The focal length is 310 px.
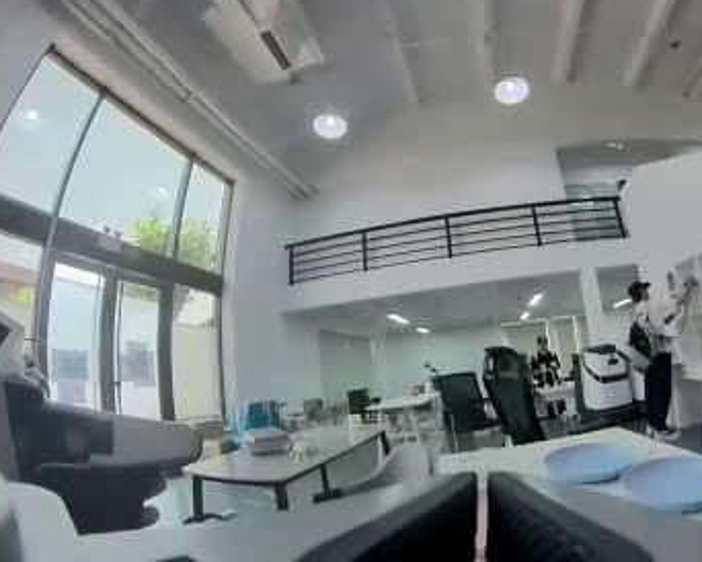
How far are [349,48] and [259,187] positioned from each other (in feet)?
9.00

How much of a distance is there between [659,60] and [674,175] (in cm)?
354.3

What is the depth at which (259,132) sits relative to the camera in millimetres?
5675

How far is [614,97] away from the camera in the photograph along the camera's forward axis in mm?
4186

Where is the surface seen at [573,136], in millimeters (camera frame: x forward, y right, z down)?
(4455, 3736, -2846)

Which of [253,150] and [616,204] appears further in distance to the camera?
[253,150]

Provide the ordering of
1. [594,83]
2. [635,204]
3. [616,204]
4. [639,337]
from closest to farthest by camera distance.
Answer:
1. [639,337]
2. [635,204]
3. [616,204]
4. [594,83]

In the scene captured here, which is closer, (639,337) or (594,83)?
(639,337)

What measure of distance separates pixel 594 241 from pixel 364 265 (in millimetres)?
3844

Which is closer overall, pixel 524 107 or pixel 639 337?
pixel 639 337

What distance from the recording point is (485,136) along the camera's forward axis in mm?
5190

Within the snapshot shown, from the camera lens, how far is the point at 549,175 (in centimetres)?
452.9

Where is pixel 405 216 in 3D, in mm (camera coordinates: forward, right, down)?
(5462, 906, -1146)

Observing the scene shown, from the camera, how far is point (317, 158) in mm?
6639

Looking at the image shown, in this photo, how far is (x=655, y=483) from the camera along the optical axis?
1.123 ft

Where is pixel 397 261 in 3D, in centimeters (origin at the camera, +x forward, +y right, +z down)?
(531.4, 76.0, -33.8)

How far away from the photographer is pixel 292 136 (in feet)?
21.10

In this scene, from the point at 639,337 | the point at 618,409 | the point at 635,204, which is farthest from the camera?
the point at 635,204

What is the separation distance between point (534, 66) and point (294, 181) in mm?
4937

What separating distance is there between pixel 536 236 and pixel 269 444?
4.62 metres

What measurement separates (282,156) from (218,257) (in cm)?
232.6

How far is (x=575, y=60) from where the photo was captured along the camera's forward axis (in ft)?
13.65

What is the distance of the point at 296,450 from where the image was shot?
4.237 ft
